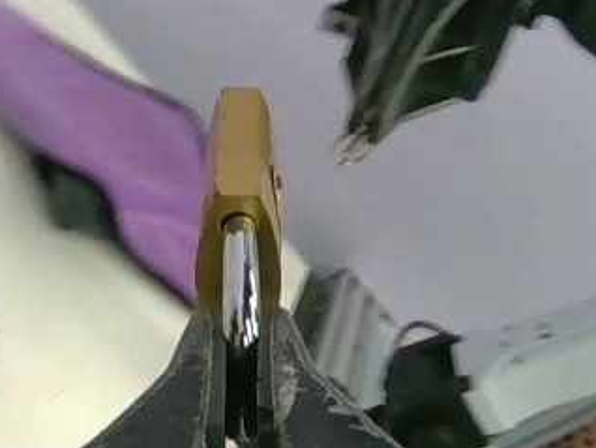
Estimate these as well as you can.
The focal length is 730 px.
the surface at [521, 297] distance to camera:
857 millimetres
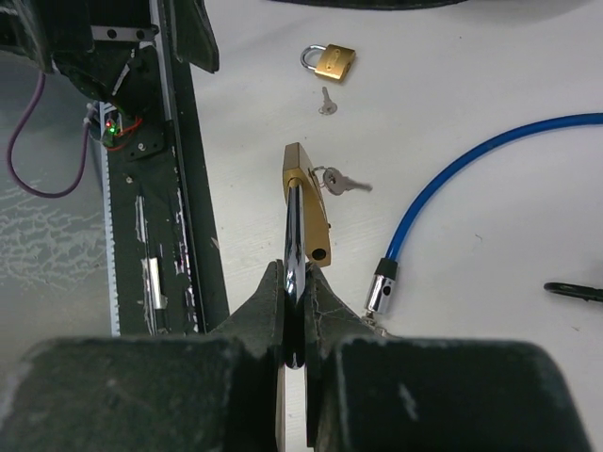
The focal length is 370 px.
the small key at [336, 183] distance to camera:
463 millimetres
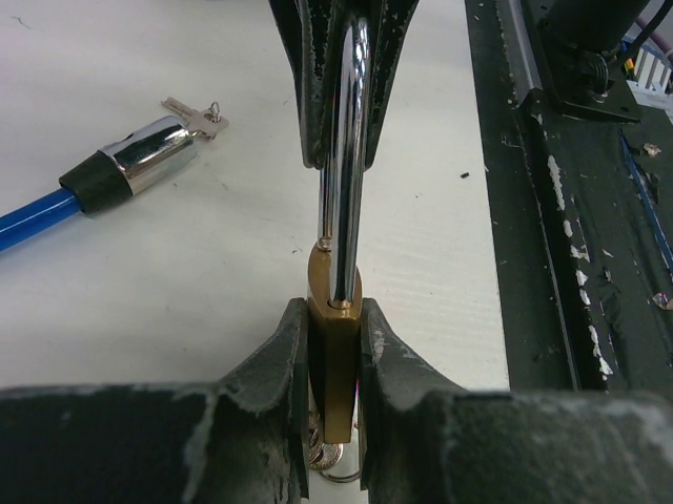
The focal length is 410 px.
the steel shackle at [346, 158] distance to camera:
94 millimetres
